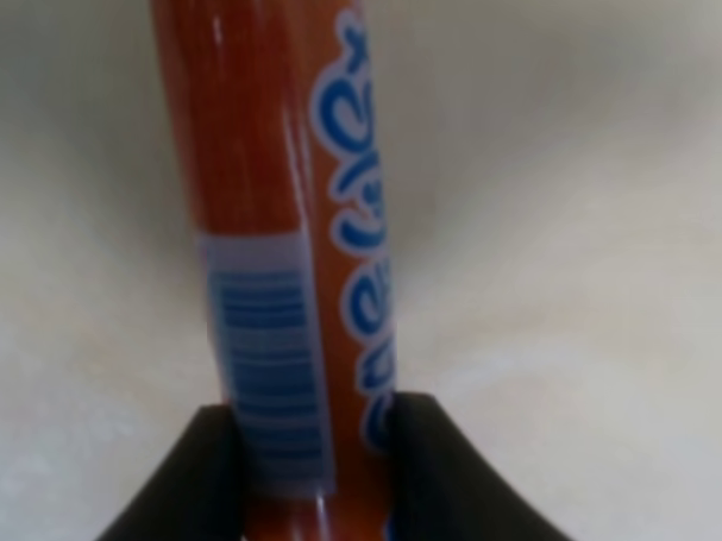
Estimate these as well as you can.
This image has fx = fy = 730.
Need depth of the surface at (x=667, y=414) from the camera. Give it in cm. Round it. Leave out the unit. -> 17
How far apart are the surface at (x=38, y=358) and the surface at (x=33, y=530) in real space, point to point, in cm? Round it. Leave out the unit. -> 4
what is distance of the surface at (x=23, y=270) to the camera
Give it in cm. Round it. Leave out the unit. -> 15
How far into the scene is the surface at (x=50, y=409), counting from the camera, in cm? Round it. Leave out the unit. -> 16
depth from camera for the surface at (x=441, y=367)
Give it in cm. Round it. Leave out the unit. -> 16
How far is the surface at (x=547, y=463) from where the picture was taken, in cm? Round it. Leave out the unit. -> 17
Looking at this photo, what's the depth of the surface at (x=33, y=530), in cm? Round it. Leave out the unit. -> 17
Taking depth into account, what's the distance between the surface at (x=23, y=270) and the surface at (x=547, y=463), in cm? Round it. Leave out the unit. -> 12
